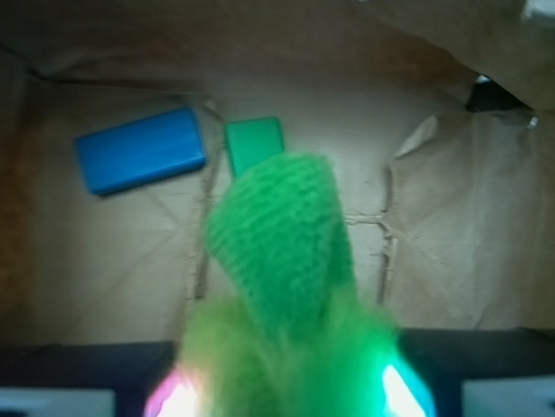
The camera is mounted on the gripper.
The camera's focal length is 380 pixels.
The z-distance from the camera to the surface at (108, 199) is 0.207 m.
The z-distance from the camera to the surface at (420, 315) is 0.211 m.
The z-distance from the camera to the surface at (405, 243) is 0.218 m.
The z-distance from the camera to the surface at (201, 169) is 0.215 m.
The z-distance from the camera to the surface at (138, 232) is 0.206 m.
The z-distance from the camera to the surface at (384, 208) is 0.220 m.
